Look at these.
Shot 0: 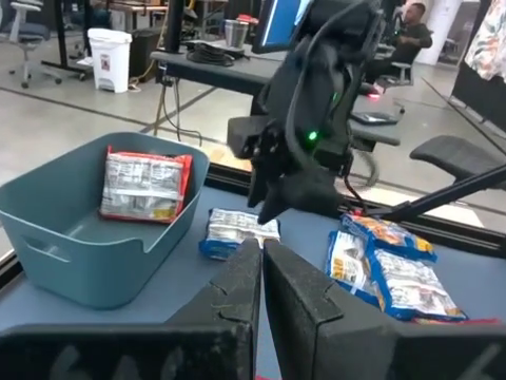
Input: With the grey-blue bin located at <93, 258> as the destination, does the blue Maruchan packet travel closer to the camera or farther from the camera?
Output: closer
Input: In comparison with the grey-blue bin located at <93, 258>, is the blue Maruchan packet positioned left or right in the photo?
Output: right
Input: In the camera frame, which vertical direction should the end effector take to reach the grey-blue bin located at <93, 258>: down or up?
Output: down
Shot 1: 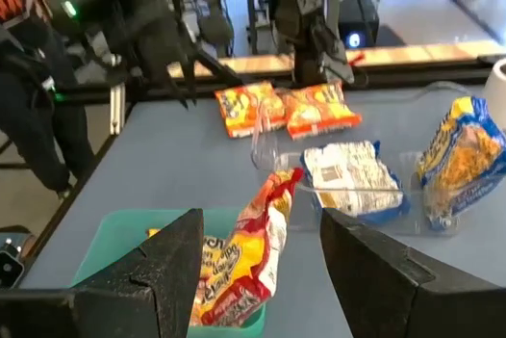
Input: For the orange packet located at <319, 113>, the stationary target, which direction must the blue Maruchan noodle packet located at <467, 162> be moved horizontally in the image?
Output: left
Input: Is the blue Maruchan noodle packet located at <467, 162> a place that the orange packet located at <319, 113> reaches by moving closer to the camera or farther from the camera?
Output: closer
